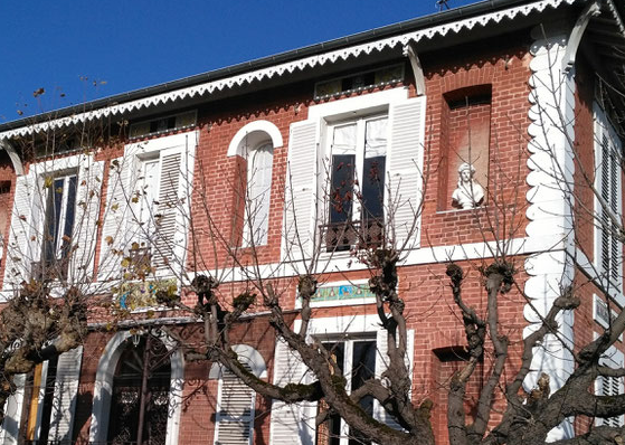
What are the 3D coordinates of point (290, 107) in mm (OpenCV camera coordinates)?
(-354, -1803, 13852)

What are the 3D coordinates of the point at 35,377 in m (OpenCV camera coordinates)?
(-4.92, 2.75, 15.26)

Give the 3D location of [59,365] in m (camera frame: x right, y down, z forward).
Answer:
(-4.31, 2.43, 14.68)

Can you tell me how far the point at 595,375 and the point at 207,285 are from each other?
480 cm

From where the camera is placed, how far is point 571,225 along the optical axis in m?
11.2

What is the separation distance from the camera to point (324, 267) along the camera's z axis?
39.6ft

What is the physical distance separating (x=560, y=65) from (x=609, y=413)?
5.45 metres

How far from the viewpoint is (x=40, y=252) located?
13.7 metres

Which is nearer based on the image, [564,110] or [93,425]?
[564,110]

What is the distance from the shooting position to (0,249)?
1606 centimetres

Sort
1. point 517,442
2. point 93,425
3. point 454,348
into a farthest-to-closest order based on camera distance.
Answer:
point 93,425 > point 454,348 > point 517,442

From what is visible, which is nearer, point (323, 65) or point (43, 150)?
point (323, 65)

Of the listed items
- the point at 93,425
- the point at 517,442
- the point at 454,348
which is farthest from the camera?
the point at 93,425

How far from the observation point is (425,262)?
11.7 metres

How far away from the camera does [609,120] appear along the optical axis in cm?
1351

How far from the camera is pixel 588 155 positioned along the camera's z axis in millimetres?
12462

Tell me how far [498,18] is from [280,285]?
15.7ft

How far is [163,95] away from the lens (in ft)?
47.2

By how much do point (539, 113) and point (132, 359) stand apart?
765 centimetres

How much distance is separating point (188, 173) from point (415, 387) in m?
5.46

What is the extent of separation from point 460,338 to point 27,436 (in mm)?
8094

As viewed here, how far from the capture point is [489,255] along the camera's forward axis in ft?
37.0

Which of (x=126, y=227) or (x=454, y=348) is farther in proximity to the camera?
(x=126, y=227)
